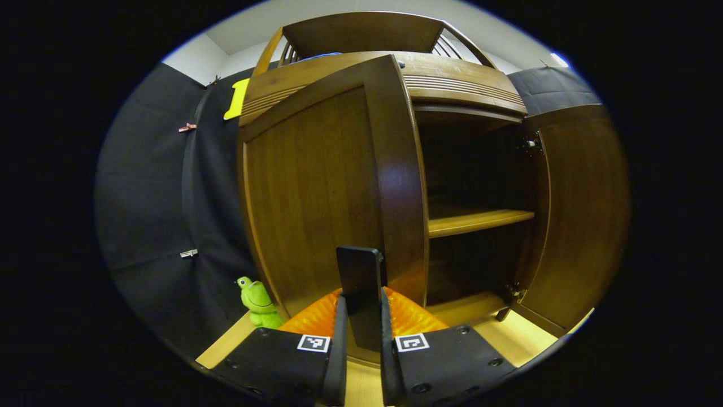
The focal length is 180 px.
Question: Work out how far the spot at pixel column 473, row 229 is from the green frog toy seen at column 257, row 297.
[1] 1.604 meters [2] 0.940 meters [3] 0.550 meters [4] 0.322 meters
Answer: 3

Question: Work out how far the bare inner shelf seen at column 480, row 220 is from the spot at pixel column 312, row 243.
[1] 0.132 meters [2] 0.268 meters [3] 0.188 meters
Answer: 2

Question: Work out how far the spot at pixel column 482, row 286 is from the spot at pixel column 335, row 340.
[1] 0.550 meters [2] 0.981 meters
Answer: 1

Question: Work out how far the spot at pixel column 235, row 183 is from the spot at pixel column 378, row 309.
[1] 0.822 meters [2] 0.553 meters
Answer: 1

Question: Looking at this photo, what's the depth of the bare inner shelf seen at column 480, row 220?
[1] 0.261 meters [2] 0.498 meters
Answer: 1

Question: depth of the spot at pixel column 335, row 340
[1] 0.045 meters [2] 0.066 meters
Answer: 2

